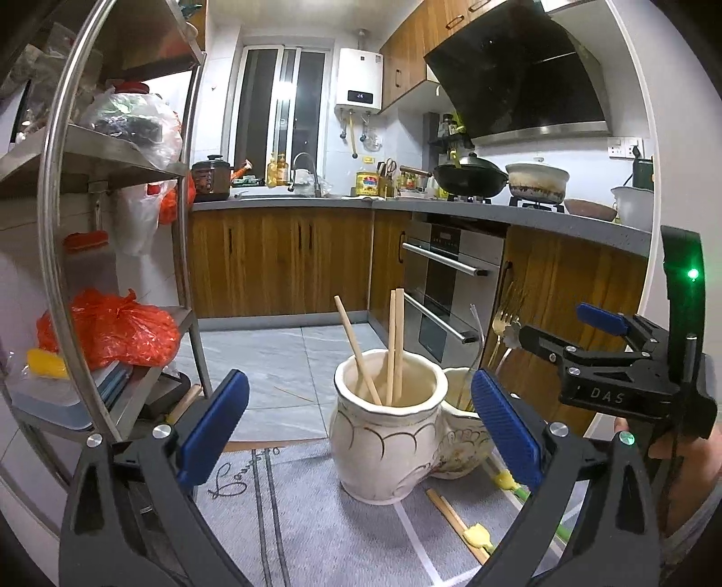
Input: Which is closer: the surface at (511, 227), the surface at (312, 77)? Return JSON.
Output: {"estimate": "surface at (511, 227)"}
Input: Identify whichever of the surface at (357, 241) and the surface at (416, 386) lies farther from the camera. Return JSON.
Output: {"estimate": "surface at (357, 241)"}
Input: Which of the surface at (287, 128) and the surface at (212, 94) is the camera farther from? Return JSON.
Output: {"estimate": "surface at (287, 128)"}
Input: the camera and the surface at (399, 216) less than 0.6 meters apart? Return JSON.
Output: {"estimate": false}
